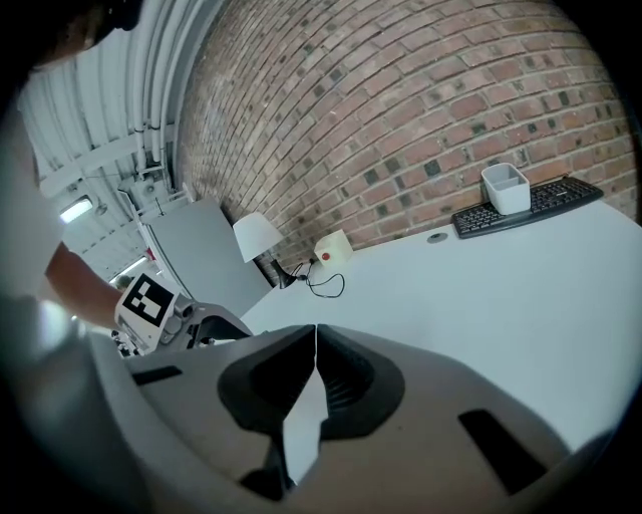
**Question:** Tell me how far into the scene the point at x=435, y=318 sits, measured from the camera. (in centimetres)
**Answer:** 18.5 cm from the camera.

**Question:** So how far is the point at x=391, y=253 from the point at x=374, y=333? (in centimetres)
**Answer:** approx 27.9 cm

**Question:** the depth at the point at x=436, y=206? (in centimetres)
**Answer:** Its depth is about 38.7 cm.

